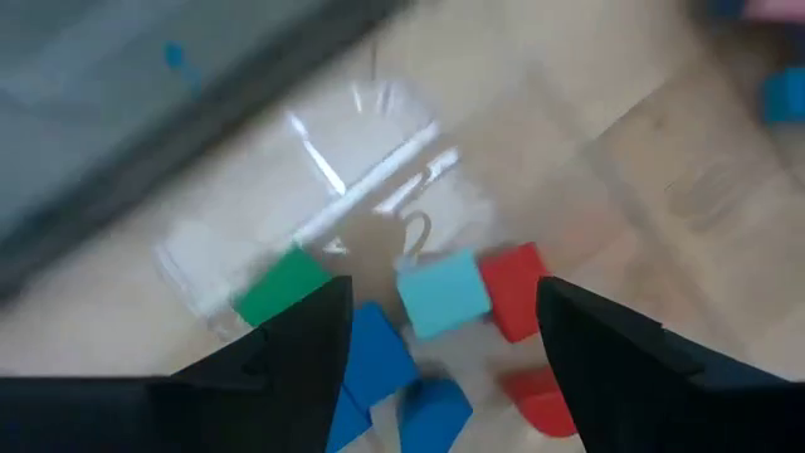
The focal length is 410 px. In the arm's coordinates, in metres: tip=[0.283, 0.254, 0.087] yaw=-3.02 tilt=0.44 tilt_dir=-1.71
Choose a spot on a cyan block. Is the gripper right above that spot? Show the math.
Cyan block: at (443, 296)
Where the gripper would land: (409, 285)
Error right in the image ≈ 0.016 m
Error up in the image ≈ -0.005 m
Image right, in the arm's axes = (cos(yaw), sin(yaw)) = (cos(-3.02), sin(-3.02)) = (-0.993, -0.121)
Image up, in the arm's axes = (-sin(yaw), cos(yaw)) = (0.121, -0.993)
Move = error right * image right + error up * image up = 0.016 * (-0.993, -0.121) + (-0.005) * (0.121, -0.993) = (-0.016, 0.003) m
New position = tip + move = (0.283, 0.254) + (-0.016, 0.003) = (0.267, 0.257) m
Length of the move = sqrt((-0.016)^2 + 0.003^2) = 0.016 m
Lined up (within 0.02 m)? 0.016 < 0.02, so yes
